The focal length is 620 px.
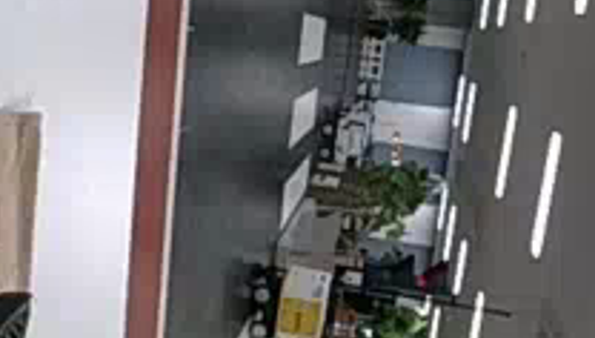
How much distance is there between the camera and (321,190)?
9.126 m

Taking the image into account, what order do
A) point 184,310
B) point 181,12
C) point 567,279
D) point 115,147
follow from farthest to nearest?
point 567,279 > point 184,310 > point 181,12 > point 115,147

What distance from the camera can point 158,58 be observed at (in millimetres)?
2764

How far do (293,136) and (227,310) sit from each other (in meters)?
2.657

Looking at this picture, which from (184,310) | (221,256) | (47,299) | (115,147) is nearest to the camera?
(47,299)

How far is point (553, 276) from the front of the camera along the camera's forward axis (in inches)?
228.35

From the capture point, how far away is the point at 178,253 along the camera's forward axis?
349.5 centimetres

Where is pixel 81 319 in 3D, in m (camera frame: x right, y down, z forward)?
(-0.182, 0.126, 0.522)

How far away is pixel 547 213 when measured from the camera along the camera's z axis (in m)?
6.256

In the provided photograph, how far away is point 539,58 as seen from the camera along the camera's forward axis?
7467 millimetres

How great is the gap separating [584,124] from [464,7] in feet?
27.462

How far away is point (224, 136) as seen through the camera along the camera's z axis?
410.4cm

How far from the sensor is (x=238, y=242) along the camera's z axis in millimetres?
5038

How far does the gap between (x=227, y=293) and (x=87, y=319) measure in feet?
14.383

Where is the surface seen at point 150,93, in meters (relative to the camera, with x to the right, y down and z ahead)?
(-0.658, -0.339, 2.724)

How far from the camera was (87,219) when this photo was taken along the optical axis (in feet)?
1.654

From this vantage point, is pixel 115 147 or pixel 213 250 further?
pixel 213 250

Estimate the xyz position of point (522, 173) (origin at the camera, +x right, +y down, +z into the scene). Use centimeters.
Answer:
(268.9, 4.2, 754.3)

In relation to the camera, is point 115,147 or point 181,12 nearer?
point 115,147

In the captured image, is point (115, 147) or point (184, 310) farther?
point (184, 310)

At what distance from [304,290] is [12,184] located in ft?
18.128

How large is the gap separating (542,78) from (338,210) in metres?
3.399

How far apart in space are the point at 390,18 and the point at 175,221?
36.434 ft
